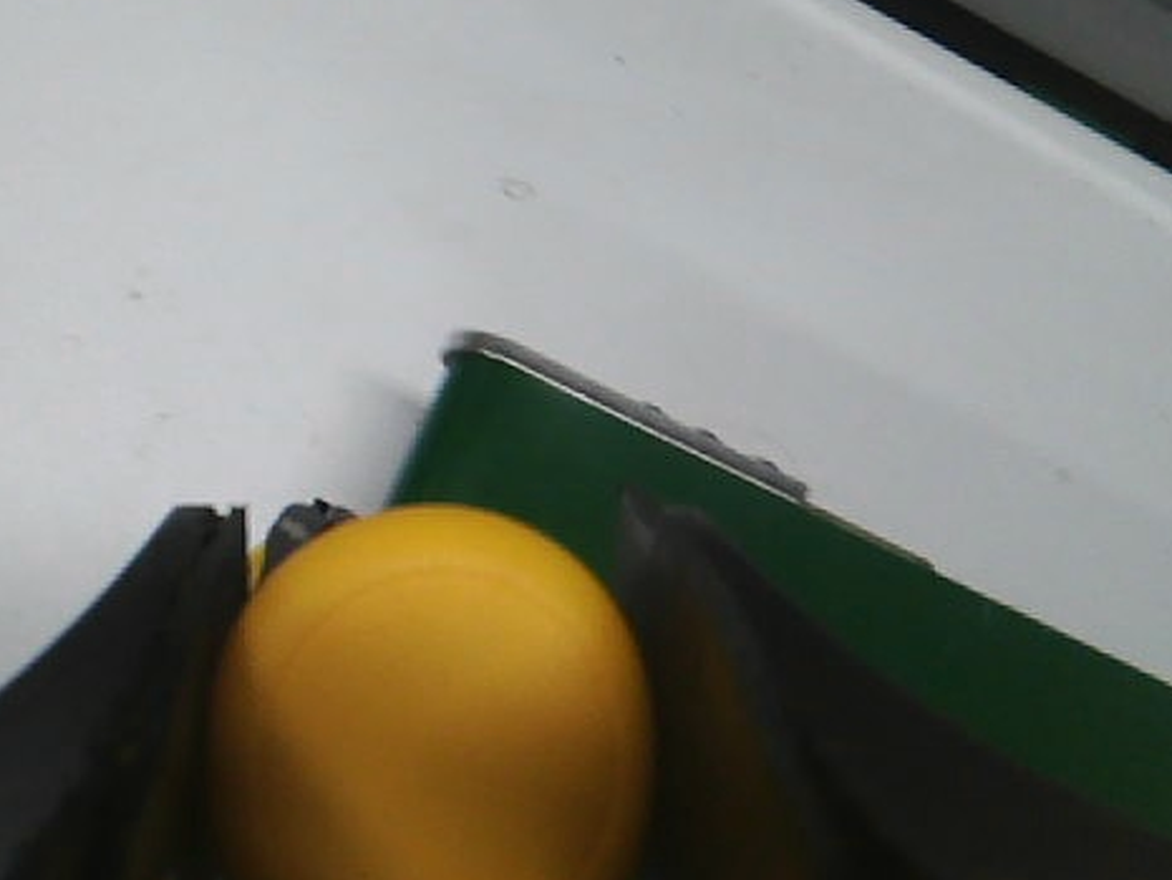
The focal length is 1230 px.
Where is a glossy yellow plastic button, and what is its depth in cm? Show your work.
Position in the image: (432, 727)
Edges: (212, 737), (649, 737)
Apparent size = 649 - 212 = 437 px
Real size ~ 3.6 cm
Depth = focal length * real size / apparent size = 1230 * 3.6 / 437 = 10.1 cm
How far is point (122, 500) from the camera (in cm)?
29.4
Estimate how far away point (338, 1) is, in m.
0.350
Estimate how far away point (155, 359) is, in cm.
30.6
